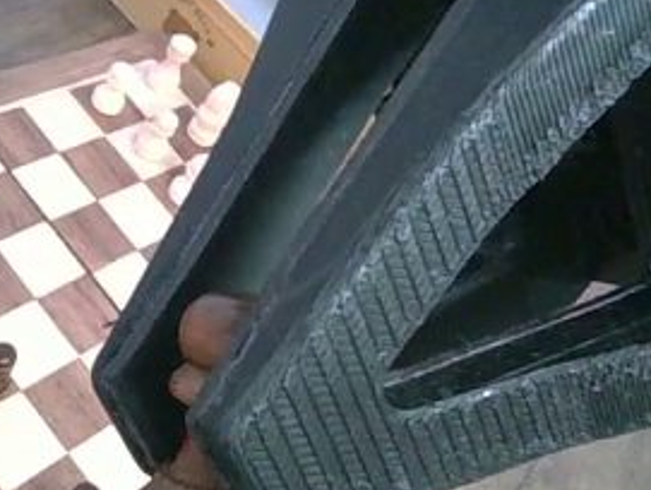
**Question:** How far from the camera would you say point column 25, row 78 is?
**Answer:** 449 millimetres

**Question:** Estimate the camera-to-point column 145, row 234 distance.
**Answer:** 430 millimetres

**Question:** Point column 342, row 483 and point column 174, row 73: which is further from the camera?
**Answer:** point column 174, row 73

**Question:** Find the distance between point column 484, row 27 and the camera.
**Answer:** 85 millimetres

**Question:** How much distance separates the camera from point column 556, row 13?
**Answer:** 81 millimetres

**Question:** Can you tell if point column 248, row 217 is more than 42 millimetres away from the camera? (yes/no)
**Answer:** yes

